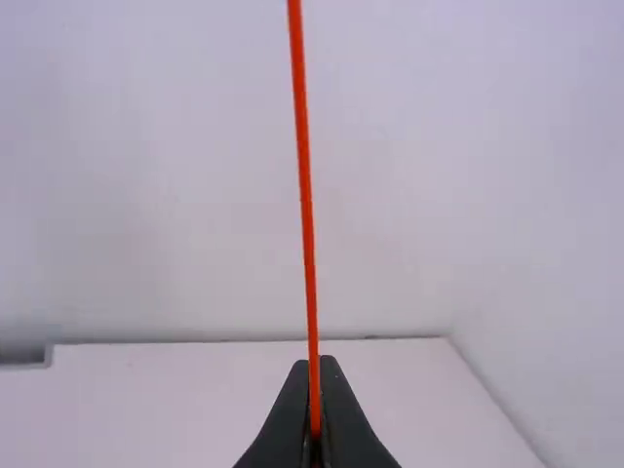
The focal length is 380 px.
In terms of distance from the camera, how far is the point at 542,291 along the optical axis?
73.6 centimetres

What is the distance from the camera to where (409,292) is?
72.6 cm

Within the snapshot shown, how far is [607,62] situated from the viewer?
22.21 inches

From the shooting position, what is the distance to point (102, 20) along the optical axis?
0.302m

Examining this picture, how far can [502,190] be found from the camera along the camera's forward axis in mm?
651

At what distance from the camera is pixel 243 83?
37.3cm

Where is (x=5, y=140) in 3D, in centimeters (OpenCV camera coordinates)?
(-26.2, -8.3, 32.3)

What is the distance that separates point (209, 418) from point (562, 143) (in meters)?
0.690

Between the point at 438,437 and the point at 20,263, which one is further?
the point at 438,437

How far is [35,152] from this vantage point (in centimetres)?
33.6

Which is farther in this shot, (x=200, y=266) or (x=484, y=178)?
(x=484, y=178)

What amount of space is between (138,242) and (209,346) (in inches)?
7.91

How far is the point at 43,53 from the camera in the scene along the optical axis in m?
0.299

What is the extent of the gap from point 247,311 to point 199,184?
0.229 m

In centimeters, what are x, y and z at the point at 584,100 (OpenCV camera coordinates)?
(42.7, -21.7, 59.5)

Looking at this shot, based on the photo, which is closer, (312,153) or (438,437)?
(312,153)

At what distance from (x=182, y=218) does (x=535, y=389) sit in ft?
2.341

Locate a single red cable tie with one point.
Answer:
(304,195)
